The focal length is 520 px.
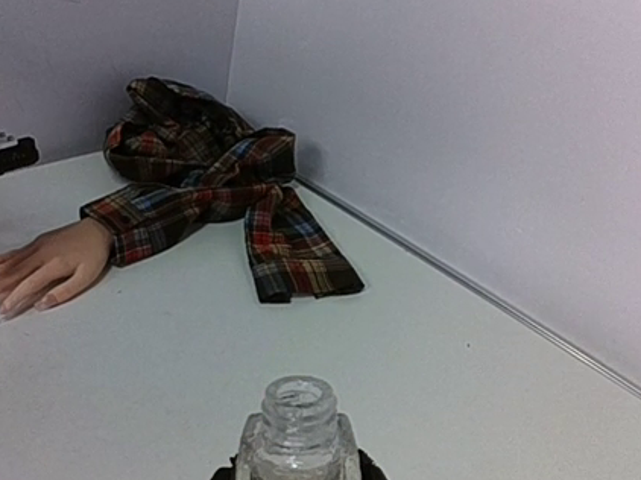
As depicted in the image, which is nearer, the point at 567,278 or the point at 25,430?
the point at 25,430

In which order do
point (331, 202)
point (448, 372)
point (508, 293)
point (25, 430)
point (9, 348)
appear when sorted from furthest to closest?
point (331, 202), point (508, 293), point (448, 372), point (9, 348), point (25, 430)

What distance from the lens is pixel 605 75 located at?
0.53m

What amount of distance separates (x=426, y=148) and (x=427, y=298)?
0.22m

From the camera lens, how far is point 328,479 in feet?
0.26

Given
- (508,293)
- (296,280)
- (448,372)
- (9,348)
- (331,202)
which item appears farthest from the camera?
(331,202)

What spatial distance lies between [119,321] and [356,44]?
520mm

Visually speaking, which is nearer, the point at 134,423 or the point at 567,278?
the point at 134,423

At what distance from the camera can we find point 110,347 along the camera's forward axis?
0.48 meters

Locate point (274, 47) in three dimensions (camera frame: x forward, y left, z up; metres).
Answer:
(0.871, 0.080, 0.336)

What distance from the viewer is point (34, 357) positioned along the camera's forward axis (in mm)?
443

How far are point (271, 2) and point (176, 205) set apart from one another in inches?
17.09

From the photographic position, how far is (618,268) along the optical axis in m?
0.58

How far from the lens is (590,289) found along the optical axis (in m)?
0.61

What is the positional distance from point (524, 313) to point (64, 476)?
59.2 cm

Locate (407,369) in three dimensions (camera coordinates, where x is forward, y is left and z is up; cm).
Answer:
(54.1, -9.3, -13.8)

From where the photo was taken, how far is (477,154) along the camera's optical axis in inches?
26.44

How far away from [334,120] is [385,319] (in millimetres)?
364

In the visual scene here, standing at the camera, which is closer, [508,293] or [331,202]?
[508,293]

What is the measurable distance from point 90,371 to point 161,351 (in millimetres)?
75

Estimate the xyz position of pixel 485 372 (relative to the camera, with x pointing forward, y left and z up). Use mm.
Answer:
(556, -185, -149)

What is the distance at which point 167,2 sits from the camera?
0.79m

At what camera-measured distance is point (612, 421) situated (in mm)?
513
